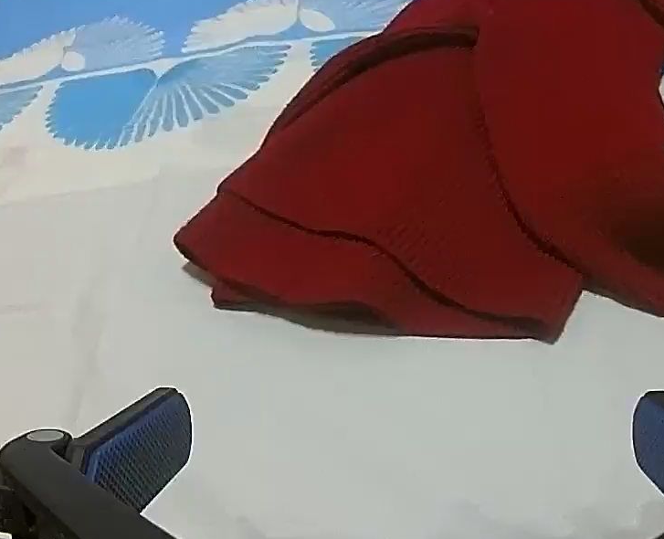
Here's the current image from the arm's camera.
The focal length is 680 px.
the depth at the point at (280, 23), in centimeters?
About 74.4 cm.

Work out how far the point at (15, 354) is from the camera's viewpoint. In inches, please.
Looks like 17.9 in.

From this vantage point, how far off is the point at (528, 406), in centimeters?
35.6 cm from the camera.

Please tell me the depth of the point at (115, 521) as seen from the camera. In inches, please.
Maybe 3.0 in.

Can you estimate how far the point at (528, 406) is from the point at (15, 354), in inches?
Just about 13.8 in.

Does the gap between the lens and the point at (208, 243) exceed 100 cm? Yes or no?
No

